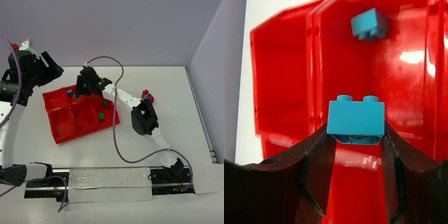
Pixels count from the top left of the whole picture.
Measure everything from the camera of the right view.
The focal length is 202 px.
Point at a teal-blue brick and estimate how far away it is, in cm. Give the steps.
Location: (355, 118)
Endpoints: (328, 119), (384, 120)
Span in the image = √((384 - 328)² + (120 - 119)²) = 56 px
True span ≈ 3.2 cm
Distance from the camera = focal length · true span / span in the image = 202 · 3.2 / 56 = 11.5 cm
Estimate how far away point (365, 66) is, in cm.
23.7
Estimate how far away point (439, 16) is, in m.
0.136
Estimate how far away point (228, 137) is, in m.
0.517
